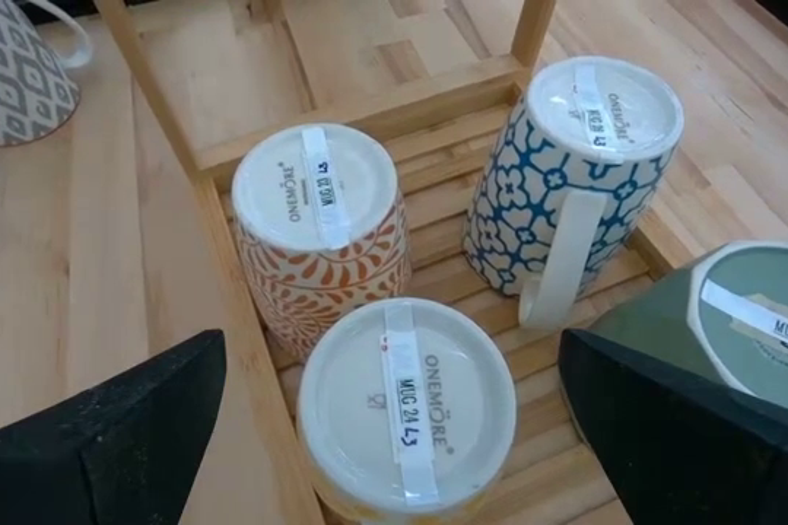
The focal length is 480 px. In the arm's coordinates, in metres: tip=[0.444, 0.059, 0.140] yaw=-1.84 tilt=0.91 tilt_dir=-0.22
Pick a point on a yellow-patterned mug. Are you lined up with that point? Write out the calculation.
Yellow-patterned mug: at (404, 401)
Where the gripper would land if lowered vertically: (398, 395)
Error right in the picture ≈ 0.002 m
Error up in the picture ≈ -0.001 m
Picture right, in the arm's axes = (cos(yaw), sin(yaw)) = (cos(-1.84), sin(-1.84)) = (-0.266, -0.964)
Picture up, in the arm's axes = (-sin(yaw), cos(yaw)) = (0.964, -0.266)
Move = error right × picture right + error up × picture up = 0.002 × (-0.266, -0.964) + (-0.001) × (0.964, -0.266) = (-0.001, -0.002) m
New position = tip + move = (0.444, 0.059) + (-0.001, -0.002) = (0.443, 0.057) m
Distance to move = √((-0.001)² + (-0.002)²) = 0.002 m
Lined up (within 0.02 m)? 0.002 < 0.02, so yes
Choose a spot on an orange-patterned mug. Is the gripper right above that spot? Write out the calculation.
Orange-patterned mug: at (321, 219)
Where the gripper would land if lowered vertically: (398, 395)
Error right in the picture ≈ -0.024 m
Error up in the picture ≈ 0.066 m
Picture right, in the arm's axes = (cos(yaw), sin(yaw)) = (cos(-1.84), sin(-1.84)) = (-0.266, -0.964)
Picture up, in the arm's axes = (-sin(yaw), cos(yaw)) = (0.964, -0.266)
Move = error right × picture right + error up × picture up = -0.024 × (-0.266, -0.964) + 0.066 × (0.964, -0.266) = (0.070, 0.006) m
New position = tip + move = (0.444, 0.059) + (0.070, 0.006) = (0.514, 0.065) m
Distance to move = √(0.070² + 0.006²) = 0.070 m
Lined up (within 0.02 m)? 0.070 ≥ 0.02, so no
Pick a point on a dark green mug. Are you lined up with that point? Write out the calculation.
Dark green mug: at (752, 344)
Where the gripper would land if lowered vertically: (398, 395)
Error right in the picture ≈ 0.122 m
Error up in the picture ≈ 0.020 m
Picture right, in the arm's axes = (cos(yaw), sin(yaw)) = (cos(-1.84), sin(-1.84)) = (-0.266, -0.964)
Picture up, in the arm's axes = (-sin(yaw), cos(yaw)) = (0.964, -0.266)
Move = error right × picture right + error up × picture up = 0.122 × (-0.266, -0.964) + 0.020 × (0.964, -0.266) = (-0.013, -0.123) m
New position = tip + move = (0.444, 0.059) + (-0.013, -0.123) = (0.431, -0.064) m
Distance to move = √((-0.013)² + (-0.123)²) = 0.124 m
Lined up (within 0.02 m)? 0.124 ≥ 0.02, so no
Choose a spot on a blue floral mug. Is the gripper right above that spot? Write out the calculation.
Blue floral mug: at (577, 168)
Where the gripper would land if lowered vertically: (398, 395)
Error right in the picture ≈ 0.077 m
Error up in the picture ≈ 0.093 m
Picture right, in the arm's axes = (cos(yaw), sin(yaw)) = (cos(-1.84), sin(-1.84)) = (-0.266, -0.964)
Picture up, in the arm's axes = (-sin(yaw), cos(yaw)) = (0.964, -0.266)
Move = error right × picture right + error up × picture up = 0.077 × (-0.266, -0.964) + 0.093 × (0.964, -0.266) = (0.069, -0.099) m
New position = tip + move = (0.444, 0.059) + (0.069, -0.099) = (0.513, -0.040) m
Distance to move = √(0.069² + (-0.099)²) = 0.121 m
Lined up (within 0.02 m)? 0.121 ≥ 0.02, so no
